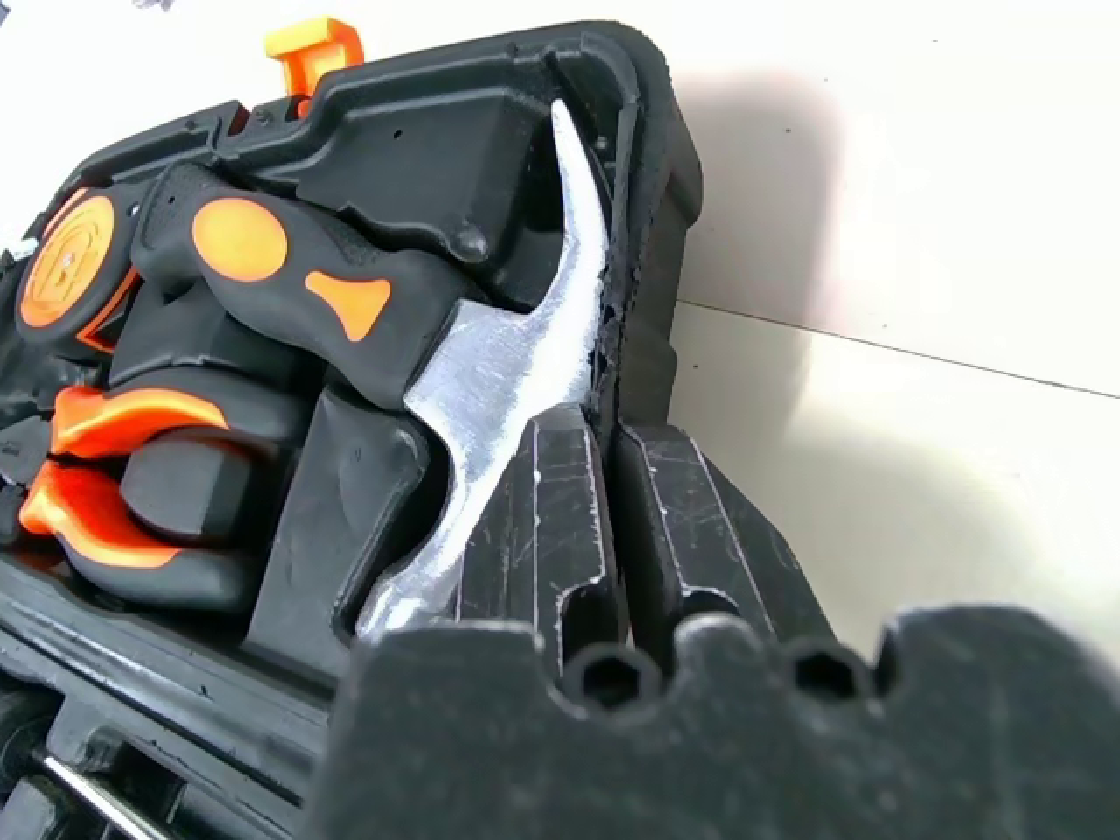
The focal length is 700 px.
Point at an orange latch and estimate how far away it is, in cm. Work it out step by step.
Location: (312, 48)
Edge pixels: (284, 67), (353, 29)
Size in pixels = √((353 - 284)² + (67 - 29)²) = 79 px
Physical size ≈ 1.9 cm
Depth = focal length · physical size / size in pixels = 700 · 1.9 / 79 = 16.8 cm
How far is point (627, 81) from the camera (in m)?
0.122
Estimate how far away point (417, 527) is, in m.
0.130
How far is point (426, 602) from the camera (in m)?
0.122
